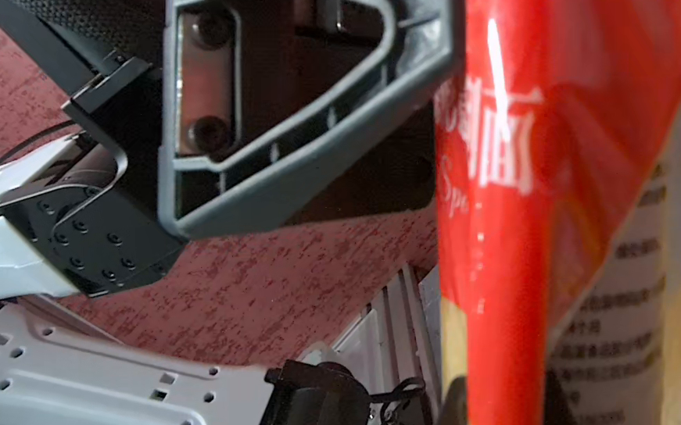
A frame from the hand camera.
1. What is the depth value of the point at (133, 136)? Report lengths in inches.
9.4
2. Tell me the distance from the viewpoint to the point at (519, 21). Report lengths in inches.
2.3
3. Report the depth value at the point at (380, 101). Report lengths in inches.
3.4
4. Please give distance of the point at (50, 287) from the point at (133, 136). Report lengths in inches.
3.6
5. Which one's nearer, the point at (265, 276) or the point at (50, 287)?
point at (50, 287)
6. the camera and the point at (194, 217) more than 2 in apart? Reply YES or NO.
YES
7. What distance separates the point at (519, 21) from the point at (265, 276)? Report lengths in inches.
27.5
